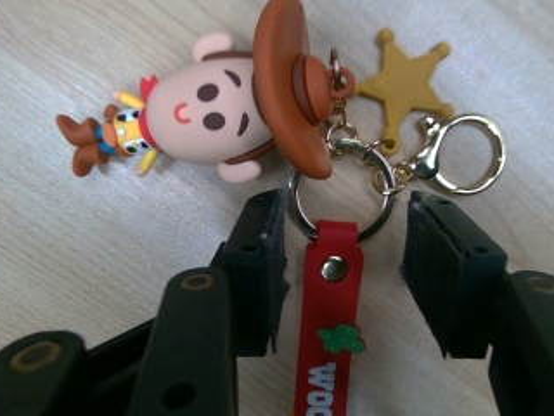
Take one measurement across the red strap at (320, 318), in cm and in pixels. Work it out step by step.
Physical span ≈ 1.5 cm
Edge pixels: (302, 317), (354, 321)
Span in the image = sqrt((354 - 302)^2 + (321 - 317)^2) = 52 px
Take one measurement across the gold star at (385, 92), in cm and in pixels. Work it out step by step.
Physical span ≈ 2.2 cm
Edge pixels: (355, 94), (433, 90)
Span in the image = sqrt((433 - 355)^2 + (94 - 90)^2) = 78 px
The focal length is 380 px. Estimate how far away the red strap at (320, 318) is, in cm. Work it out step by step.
Distance from the camera = focal length * physical span / span in the image = 380 * 1.5 / 52 = 11.0 cm
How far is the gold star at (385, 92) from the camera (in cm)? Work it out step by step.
Distance from the camera = focal length * physical span / span in the image = 380 * 2.2 / 78 = 10.7 cm
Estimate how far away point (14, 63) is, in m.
0.10
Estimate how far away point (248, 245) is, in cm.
7.2
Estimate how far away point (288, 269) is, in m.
0.12
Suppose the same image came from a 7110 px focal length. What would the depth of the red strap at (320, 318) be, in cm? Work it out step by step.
Distance from the camera = focal length * physical span / span in the image = 7110 * 1.5 / 52 = 205.1 cm
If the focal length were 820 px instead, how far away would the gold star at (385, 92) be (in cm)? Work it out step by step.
Distance from the camera = focal length * physical span / span in the image = 820 * 2.2 / 78 = 23.1 cm
